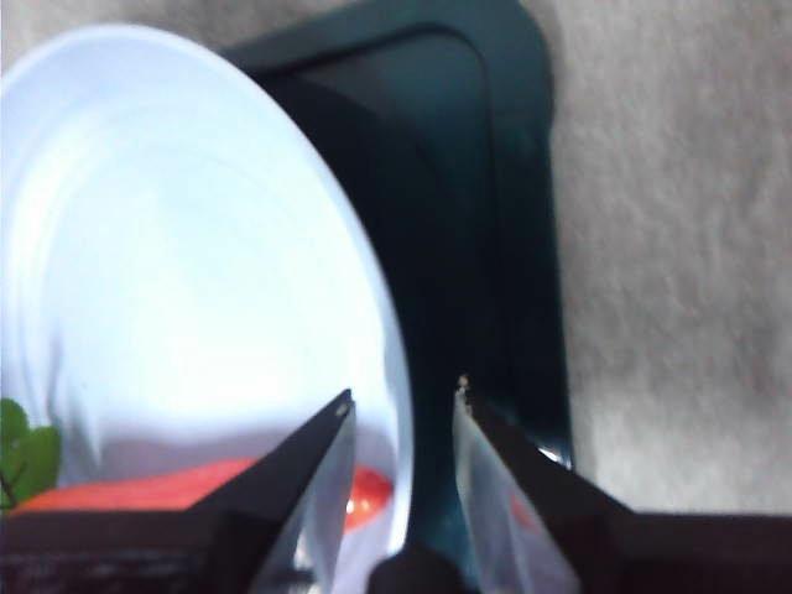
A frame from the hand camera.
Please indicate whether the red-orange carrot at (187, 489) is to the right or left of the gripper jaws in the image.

left

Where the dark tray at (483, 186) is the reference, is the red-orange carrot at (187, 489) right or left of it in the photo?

left

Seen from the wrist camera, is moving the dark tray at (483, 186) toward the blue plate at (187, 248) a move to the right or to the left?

left

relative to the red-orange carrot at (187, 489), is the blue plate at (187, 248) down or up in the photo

up

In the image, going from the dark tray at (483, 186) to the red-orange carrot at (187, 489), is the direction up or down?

down

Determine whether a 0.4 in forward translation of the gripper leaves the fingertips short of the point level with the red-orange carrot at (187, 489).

yes

